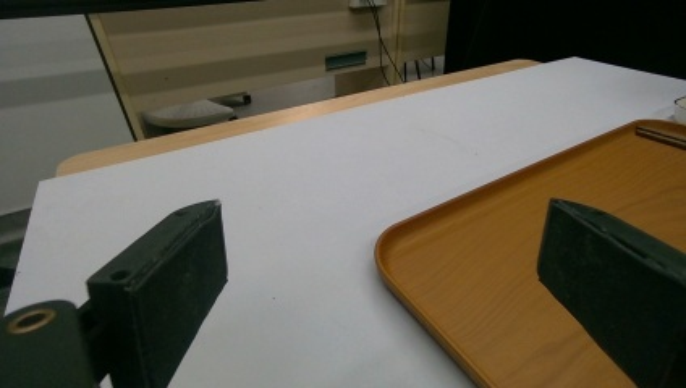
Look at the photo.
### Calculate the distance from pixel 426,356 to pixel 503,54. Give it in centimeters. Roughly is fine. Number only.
136

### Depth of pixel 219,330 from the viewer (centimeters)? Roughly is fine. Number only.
18

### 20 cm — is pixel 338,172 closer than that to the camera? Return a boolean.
false

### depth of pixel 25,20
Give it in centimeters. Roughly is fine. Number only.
95

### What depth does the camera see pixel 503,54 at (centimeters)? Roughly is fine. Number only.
127

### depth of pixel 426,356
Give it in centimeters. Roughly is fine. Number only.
17

